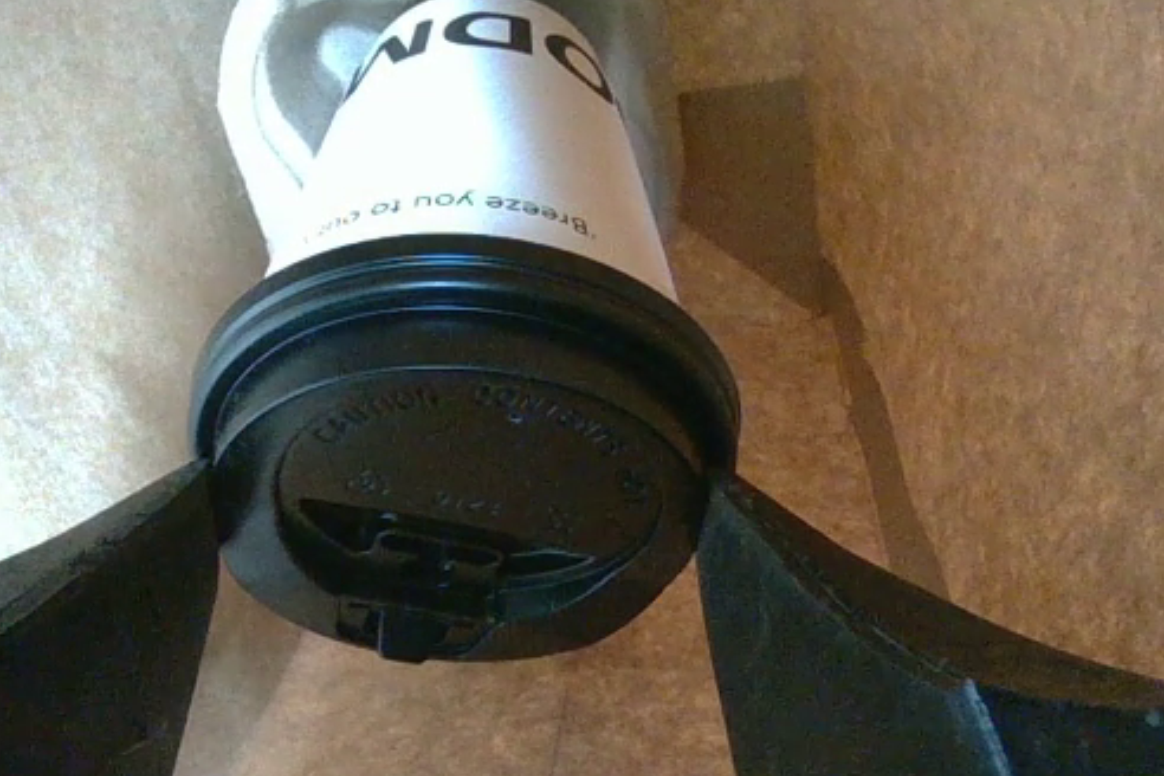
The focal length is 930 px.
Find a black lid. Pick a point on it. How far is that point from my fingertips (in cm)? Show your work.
Where the fingertips would meet: at (457, 486), depth ≈ 14.9 cm
Black lid: at (464, 434), depth ≈ 12.5 cm
Ahead = object depth − fingertip depth = 12.5 − 14.9 = -2.4 cm
Right of the fingertips ≈ 0.2 cm
Down from the fingertips ≈ -1.0 cm
Distance = √(ahead² + right² + down²) = √((-2.4)² + 0.2² + (-1.0)²) = 2.6 cm
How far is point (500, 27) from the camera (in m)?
0.19
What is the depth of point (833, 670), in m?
0.09
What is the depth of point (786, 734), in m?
0.10
